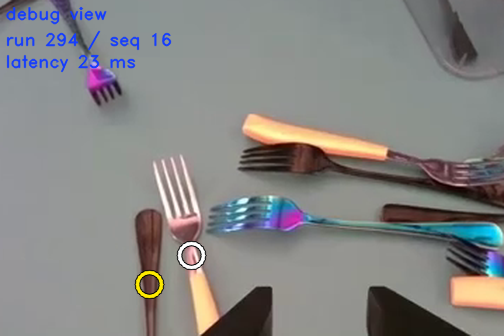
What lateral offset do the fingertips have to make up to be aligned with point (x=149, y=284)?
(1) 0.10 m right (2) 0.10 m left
2
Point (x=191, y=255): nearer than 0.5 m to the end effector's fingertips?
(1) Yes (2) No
1
